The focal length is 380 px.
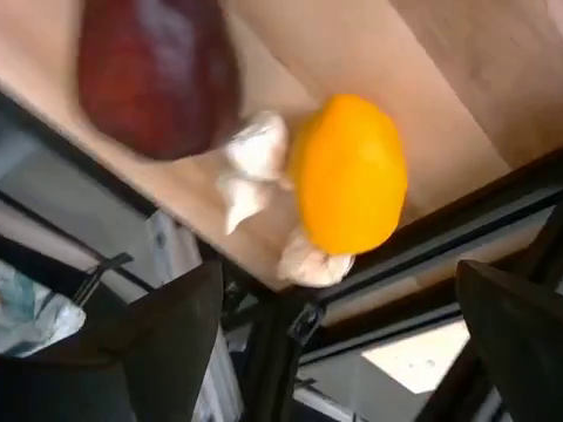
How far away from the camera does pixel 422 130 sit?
186 millimetres

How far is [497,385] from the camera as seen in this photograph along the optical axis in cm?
8.4

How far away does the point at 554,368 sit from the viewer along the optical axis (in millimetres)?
66

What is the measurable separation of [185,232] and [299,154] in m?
0.125

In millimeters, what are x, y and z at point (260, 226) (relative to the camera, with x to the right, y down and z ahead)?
(-13, 10, 253)

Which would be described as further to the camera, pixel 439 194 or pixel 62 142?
pixel 62 142

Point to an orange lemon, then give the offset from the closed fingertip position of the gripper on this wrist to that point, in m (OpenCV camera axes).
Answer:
(352, 174), offset (0.011, -0.035, 0.055)

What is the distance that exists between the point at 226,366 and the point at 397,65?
0.202m

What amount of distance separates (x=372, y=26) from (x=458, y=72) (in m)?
0.044

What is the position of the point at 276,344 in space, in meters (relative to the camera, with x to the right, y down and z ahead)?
(-0.003, 0.088, 0.253)

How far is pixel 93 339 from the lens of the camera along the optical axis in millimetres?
66

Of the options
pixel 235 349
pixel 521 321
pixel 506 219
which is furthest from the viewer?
pixel 235 349

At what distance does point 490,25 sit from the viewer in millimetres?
149

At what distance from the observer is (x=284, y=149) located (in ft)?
0.651

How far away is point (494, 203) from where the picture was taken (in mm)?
189

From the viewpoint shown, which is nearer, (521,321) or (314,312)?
(521,321)

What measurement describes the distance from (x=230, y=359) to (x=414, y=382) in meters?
0.191

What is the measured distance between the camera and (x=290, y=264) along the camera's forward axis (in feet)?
0.747
